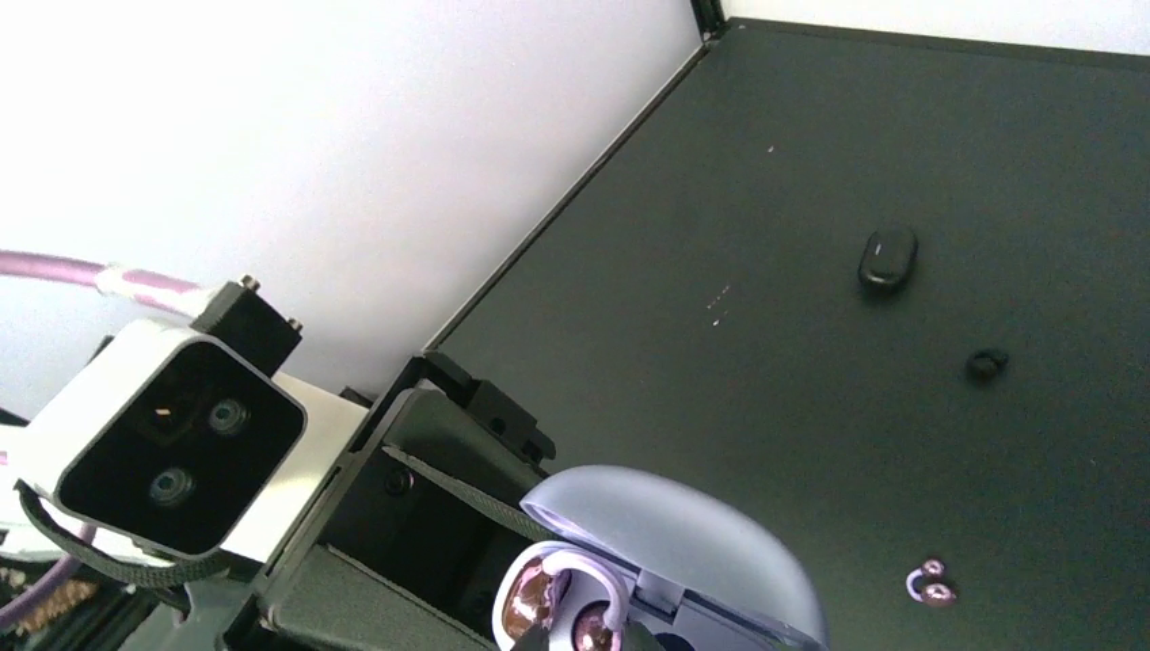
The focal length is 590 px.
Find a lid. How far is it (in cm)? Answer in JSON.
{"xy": [624, 511], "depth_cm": 11.2}
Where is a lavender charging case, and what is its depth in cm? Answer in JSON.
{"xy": [712, 575], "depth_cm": 10.4}
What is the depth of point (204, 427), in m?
0.127
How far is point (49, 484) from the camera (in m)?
0.107
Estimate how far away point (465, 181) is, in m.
0.715
